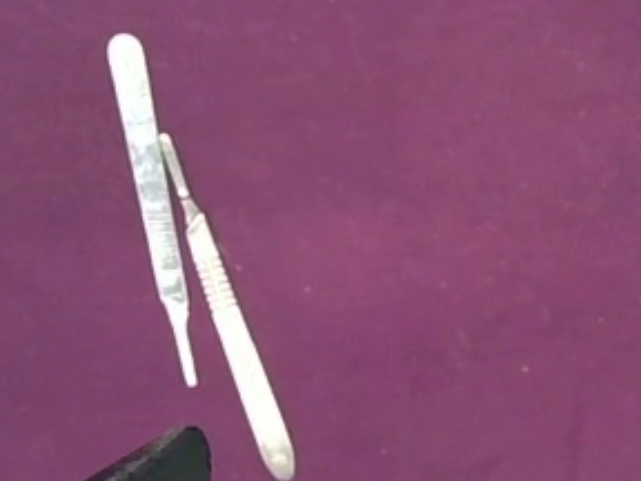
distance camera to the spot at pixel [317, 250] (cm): 32.6
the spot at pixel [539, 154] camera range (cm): 32.1
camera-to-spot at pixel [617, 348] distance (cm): 33.4
